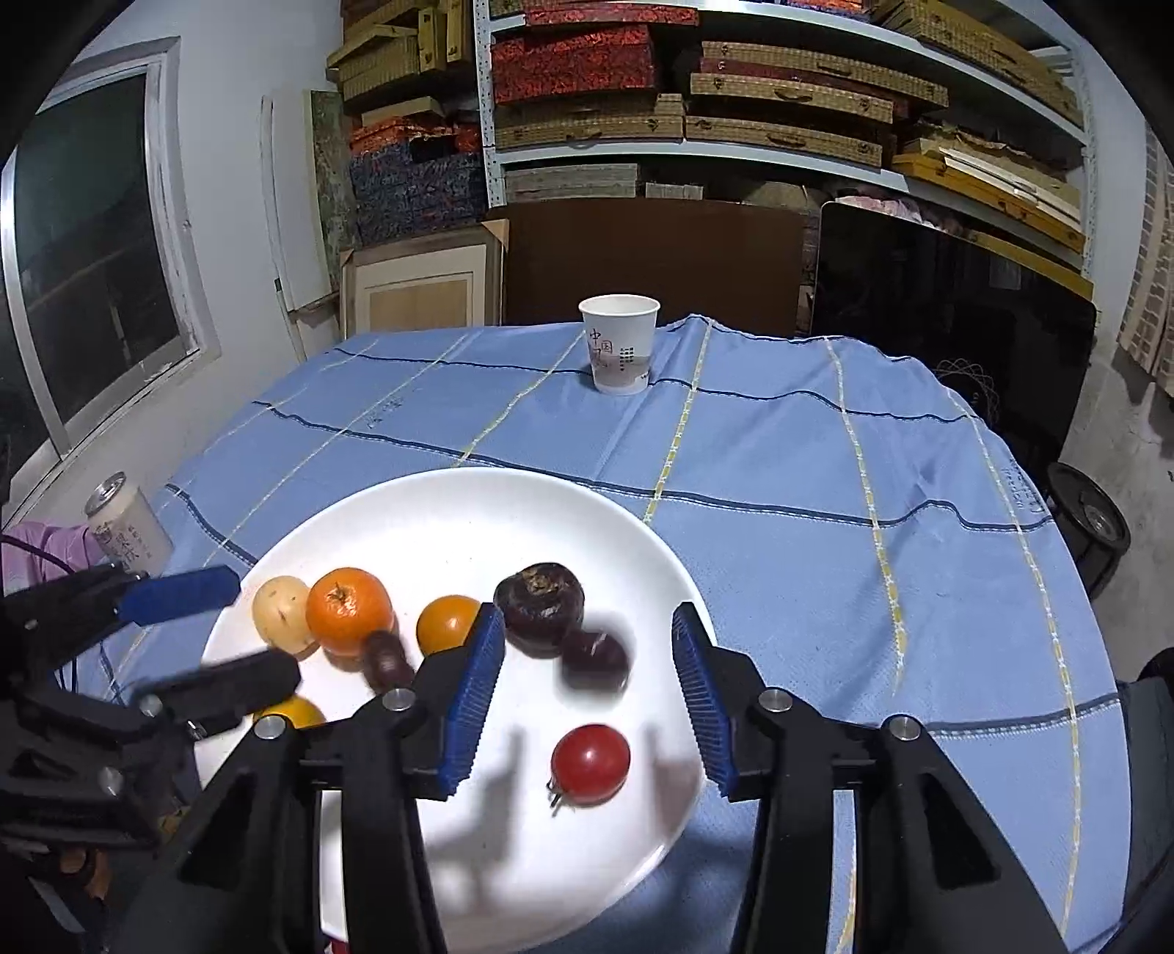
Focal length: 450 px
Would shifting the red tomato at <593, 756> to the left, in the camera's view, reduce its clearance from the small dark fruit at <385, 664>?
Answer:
yes
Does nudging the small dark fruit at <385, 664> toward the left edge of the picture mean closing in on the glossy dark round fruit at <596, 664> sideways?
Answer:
no
